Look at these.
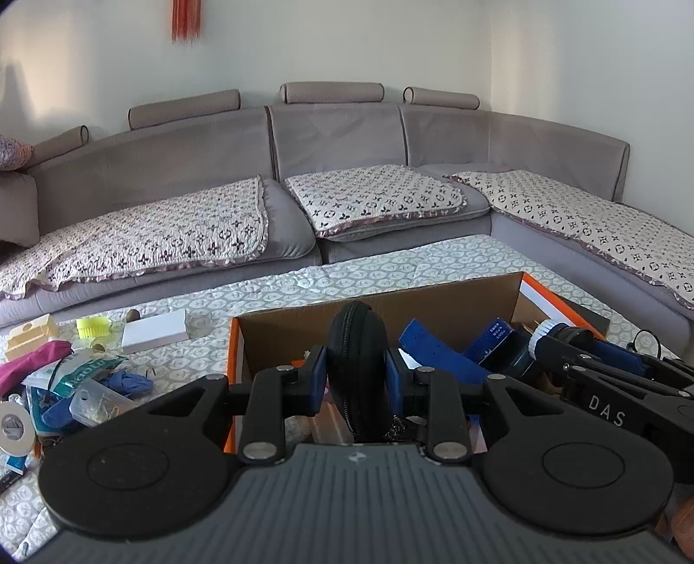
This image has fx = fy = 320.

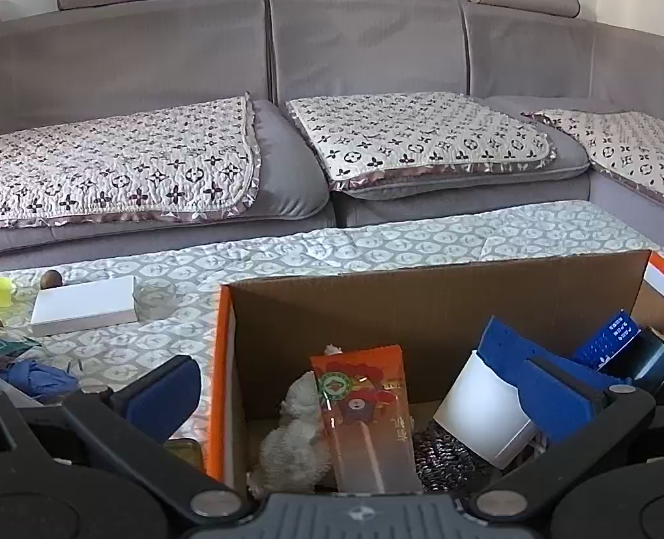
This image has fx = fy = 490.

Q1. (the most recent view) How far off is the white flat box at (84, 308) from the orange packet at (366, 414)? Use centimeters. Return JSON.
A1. {"answer_cm": 22.4}

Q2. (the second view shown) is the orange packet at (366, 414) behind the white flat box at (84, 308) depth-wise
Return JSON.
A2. {"answer": false}

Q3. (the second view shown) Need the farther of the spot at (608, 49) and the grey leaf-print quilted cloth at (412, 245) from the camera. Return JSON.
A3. {"answer": "spot at (608, 49)"}

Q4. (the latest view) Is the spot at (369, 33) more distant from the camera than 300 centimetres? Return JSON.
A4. {"answer": false}

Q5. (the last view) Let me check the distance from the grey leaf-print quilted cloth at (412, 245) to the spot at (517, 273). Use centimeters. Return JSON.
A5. {"answer_cm": 18.4}

